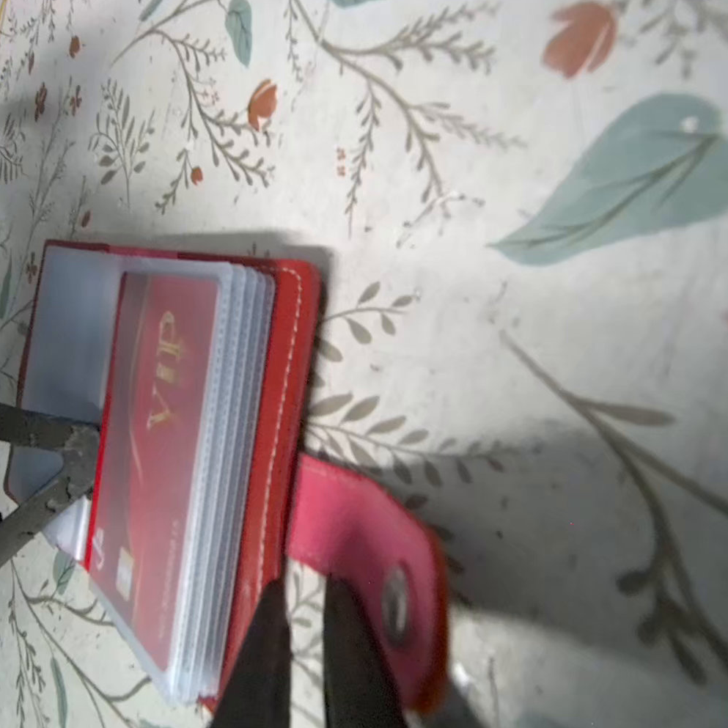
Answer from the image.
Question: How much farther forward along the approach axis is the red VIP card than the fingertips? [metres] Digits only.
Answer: 0.045

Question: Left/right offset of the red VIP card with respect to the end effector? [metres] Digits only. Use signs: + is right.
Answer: -0.037

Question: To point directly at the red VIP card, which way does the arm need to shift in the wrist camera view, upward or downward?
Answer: up

